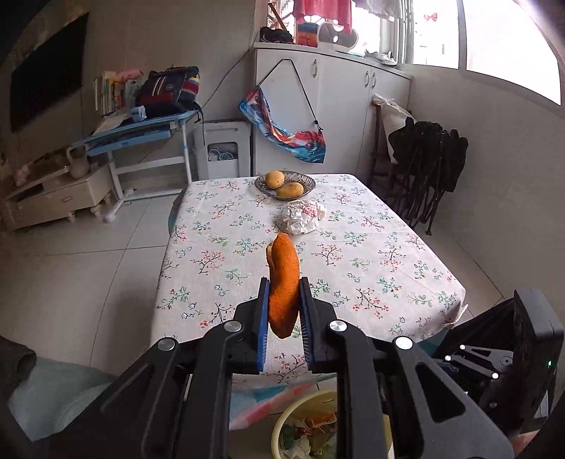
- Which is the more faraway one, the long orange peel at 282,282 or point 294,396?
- Point 294,396.
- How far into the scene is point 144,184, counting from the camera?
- 1454 millimeters.
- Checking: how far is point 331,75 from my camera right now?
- 1121 millimeters.
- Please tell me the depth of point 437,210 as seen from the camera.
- 1255 millimeters.
